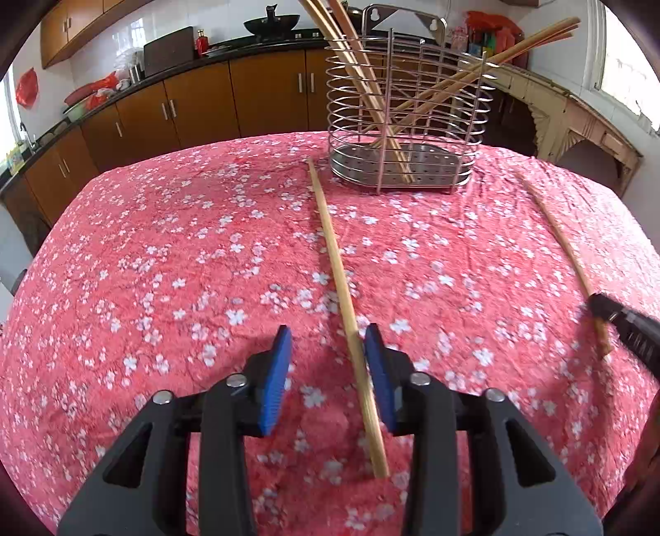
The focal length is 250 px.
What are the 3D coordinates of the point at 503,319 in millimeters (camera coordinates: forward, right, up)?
(127, 106, -31)

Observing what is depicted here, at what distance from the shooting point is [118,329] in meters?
0.12

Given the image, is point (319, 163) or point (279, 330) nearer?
point (279, 330)

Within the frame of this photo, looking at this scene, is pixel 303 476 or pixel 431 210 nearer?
pixel 303 476

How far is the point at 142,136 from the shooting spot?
39.92 inches

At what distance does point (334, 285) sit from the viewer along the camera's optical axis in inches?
5.71

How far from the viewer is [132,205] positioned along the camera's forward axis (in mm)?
209

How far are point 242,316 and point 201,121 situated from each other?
1.36m

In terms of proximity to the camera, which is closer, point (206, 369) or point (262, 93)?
point (206, 369)

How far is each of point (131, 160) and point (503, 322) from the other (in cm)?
179.4

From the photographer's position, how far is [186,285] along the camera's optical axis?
0.14 meters

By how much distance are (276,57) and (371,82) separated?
3.667 ft

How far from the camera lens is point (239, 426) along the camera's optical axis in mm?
60

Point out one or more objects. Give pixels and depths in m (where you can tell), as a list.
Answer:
- counter (164,268): 0.153 m
- wire utensil basket (408,123)
- dark wok (272,22)
- bamboo chopstick (336,268): 0.146 m

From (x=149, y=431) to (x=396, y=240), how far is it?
6.61 inches

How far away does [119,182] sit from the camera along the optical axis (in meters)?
0.25

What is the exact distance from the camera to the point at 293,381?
110 millimetres

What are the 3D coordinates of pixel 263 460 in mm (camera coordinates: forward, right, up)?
(85, -29, -84)
